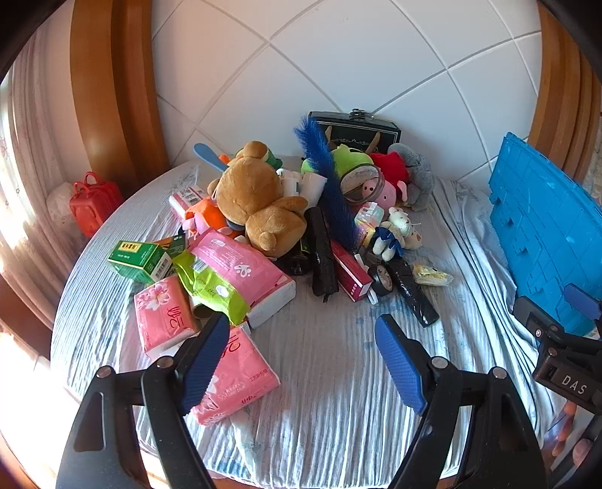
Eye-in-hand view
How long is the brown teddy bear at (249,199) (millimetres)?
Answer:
Roughly 143 mm.
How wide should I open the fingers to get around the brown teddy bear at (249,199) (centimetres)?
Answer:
Roughly 8.3 cm.
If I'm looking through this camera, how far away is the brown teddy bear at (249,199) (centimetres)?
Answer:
Roughly 30.3 cm.
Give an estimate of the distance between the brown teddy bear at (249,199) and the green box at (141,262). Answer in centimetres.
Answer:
Roughly 19.4 cm.
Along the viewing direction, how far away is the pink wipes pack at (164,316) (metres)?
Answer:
Roughly 0.262 m.
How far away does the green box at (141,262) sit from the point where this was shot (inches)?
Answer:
Roughly 11.5 in.
